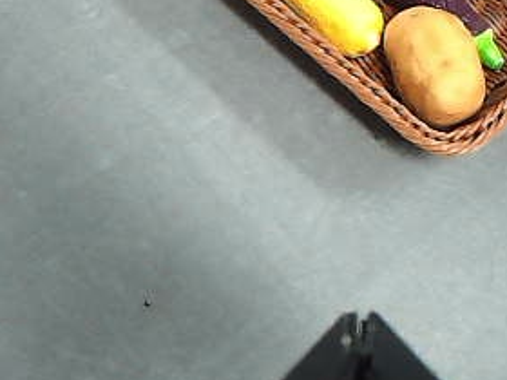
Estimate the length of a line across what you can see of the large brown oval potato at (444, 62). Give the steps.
Physical size: about 5.8 cm
Edge pixels: (396, 79), (476, 51)
Apparent size = sqrt((476 - 396)^2 + (79 - 51)^2) = 85 px
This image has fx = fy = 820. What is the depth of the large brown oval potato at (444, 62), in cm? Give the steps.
Depth = focal length * physical size / apparent size = 820 * 5.8 / 85 = 56.0 cm
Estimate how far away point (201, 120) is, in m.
0.576
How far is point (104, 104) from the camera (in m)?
0.577
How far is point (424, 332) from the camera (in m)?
0.514
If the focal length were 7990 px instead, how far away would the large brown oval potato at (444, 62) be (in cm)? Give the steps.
Depth = focal length * physical size / apparent size = 7990 * 5.8 / 85 = 545.2 cm
